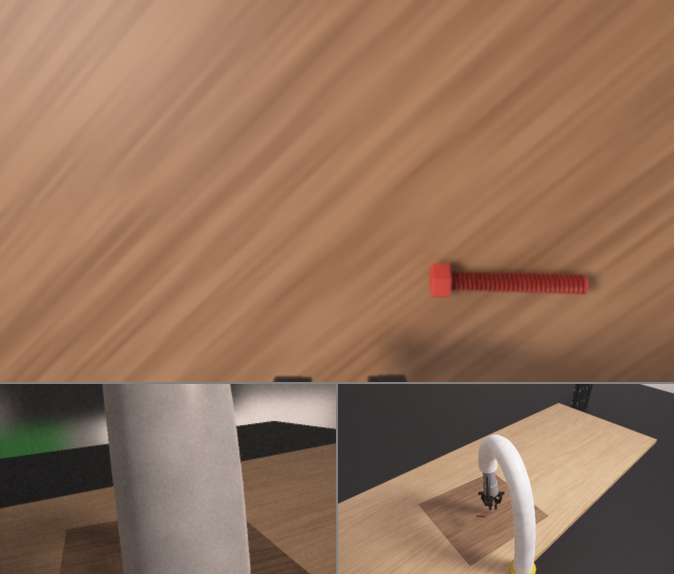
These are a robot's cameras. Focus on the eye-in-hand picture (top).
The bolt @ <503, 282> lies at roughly 13.7 cm from the camera.
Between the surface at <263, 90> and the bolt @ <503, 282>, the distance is 8.9 cm.
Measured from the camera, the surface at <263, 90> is 13.7 cm away.
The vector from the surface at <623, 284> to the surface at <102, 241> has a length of 16.2 cm.
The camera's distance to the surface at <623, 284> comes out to 14.0 cm.
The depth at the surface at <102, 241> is 15.4 cm.
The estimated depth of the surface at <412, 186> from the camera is 14.0 cm.
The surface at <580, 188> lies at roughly 13.5 cm from the camera.
